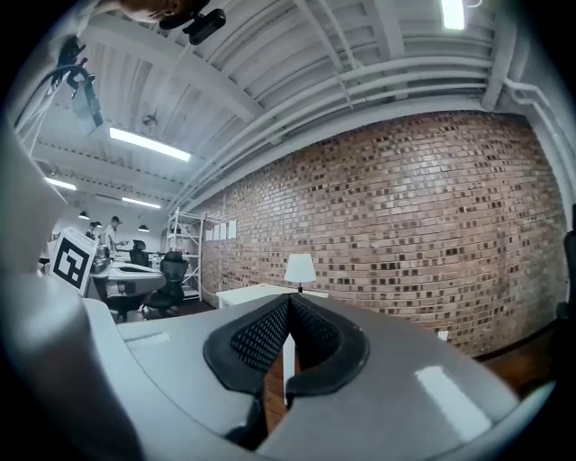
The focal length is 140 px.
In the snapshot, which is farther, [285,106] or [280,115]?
[280,115]

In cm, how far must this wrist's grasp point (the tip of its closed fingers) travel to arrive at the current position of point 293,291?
127.8

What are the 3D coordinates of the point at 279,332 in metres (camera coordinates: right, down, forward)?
(-0.008, 0.079, 0.087)

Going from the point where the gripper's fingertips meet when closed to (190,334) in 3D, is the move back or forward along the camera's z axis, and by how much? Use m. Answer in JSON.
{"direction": "back", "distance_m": 0.062}

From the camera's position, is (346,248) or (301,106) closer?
(346,248)

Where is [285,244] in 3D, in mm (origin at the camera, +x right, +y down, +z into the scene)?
(-43, 186, 1479)

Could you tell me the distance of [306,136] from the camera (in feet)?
5.055

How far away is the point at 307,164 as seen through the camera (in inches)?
58.04

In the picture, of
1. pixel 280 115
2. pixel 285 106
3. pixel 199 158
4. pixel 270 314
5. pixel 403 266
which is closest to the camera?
pixel 270 314

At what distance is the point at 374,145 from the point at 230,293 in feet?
6.392

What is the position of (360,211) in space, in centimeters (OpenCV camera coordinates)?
(61.2, -14.2, 109.3)

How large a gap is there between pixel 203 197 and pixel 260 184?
216.2 cm

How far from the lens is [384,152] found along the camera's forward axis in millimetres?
1010

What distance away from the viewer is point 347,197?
1171 mm

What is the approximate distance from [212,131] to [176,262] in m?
2.196

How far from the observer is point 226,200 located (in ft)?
7.797

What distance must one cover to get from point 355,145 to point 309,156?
536 mm

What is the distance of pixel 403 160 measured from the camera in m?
0.911

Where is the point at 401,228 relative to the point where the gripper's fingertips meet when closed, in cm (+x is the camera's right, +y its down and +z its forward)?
(88.6, -4.7, 78.1)

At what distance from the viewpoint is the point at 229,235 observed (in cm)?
213.8

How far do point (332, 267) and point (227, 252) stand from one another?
170.9 cm

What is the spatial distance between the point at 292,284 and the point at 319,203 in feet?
2.896

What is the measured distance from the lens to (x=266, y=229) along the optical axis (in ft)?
5.499

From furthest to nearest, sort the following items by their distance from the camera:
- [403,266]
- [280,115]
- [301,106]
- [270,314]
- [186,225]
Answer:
[186,225] > [280,115] > [301,106] > [403,266] > [270,314]

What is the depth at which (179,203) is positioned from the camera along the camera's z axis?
3587 mm

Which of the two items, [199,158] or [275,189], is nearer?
[275,189]

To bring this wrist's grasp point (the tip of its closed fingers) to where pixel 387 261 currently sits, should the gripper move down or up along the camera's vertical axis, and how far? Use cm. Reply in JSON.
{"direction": "down", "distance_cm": 21.5}
